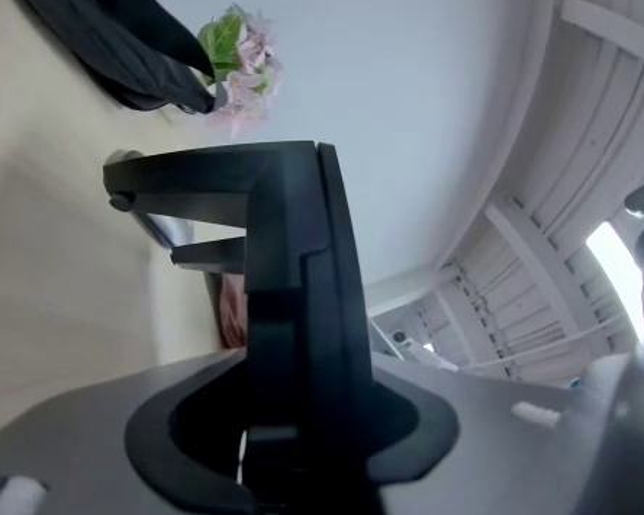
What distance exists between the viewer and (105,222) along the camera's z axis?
0.11m

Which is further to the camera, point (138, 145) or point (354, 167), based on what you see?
point (354, 167)

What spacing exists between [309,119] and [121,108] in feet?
2.86

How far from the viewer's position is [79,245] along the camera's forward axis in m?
0.08

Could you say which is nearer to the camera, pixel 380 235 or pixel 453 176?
pixel 453 176

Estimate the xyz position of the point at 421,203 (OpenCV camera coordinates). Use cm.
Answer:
(78.1, -40.8, 164.7)

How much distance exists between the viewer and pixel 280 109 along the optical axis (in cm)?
77.3

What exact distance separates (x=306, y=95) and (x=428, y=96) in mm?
643

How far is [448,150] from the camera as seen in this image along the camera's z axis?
1266 mm

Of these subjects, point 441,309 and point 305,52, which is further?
point 441,309

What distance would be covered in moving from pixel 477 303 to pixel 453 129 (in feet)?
7.32

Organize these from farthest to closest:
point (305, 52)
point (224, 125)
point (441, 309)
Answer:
point (441, 309), point (305, 52), point (224, 125)

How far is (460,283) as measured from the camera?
274.4 cm

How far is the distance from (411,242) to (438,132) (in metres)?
1.16

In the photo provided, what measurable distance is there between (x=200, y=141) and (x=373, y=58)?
81.6 centimetres

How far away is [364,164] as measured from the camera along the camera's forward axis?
1171 mm

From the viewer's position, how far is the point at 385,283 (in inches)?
108.61

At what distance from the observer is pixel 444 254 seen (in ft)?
7.81

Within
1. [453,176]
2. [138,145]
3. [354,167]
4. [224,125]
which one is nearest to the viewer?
[138,145]

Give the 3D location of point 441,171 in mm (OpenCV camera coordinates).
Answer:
(855, -584, 1420)

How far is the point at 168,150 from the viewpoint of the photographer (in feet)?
0.74

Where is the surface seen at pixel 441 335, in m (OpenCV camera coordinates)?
(2.024, 1.307, 3.464)

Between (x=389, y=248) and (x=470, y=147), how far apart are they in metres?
1.10
